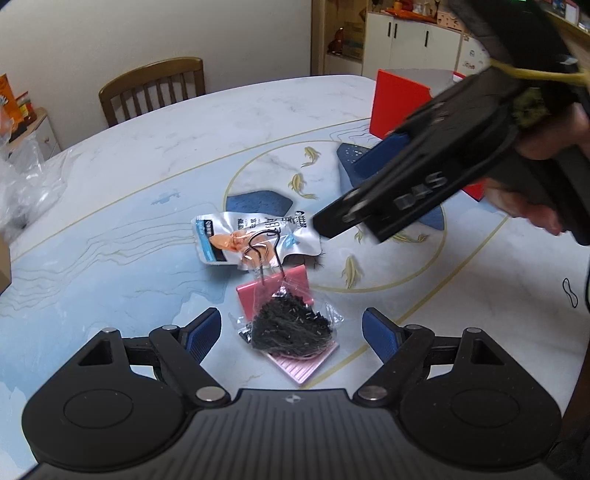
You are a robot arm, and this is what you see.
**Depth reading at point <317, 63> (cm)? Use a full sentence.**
From the viewpoint of this photo, point <317, 63> is 270.8 centimeters away.

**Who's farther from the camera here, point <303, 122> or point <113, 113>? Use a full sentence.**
Of point <303, 122> and point <113, 113>, the one with the larger depth is point <113, 113>.

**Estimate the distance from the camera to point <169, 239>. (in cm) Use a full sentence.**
The depth of point <169, 239> is 25.3 centimeters.

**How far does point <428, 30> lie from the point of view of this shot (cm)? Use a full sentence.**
The distance between the camera and point <428, 30> comes out to 144.3 centimeters.

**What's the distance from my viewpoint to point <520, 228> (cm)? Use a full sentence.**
The z-distance from the camera to point <520, 228> is 26.7 centimeters.

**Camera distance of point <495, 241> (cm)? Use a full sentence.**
Measured from the camera, point <495, 241> is 25.2 centimeters away.

